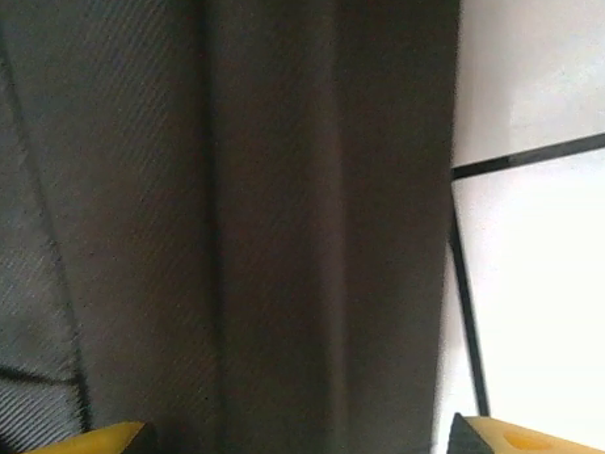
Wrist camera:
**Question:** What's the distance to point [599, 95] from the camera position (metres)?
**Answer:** About 0.144 metres from the camera.

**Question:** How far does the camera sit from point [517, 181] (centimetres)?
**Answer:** Its depth is about 15.4 centimetres.

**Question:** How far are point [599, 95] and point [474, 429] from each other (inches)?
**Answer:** approx 4.2 inches

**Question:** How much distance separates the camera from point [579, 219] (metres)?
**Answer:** About 0.147 metres.

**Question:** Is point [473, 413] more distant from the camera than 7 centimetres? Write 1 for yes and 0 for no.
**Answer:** 1

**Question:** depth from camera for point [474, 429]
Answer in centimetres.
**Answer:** It's roughly 8.0 centimetres from the lens.

